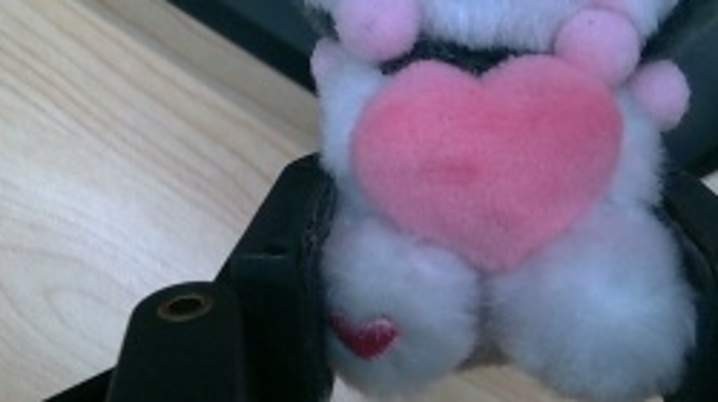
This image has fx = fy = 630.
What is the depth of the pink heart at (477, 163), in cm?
6.6
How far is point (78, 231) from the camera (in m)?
0.187
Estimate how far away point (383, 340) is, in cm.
7.2
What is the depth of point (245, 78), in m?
0.189
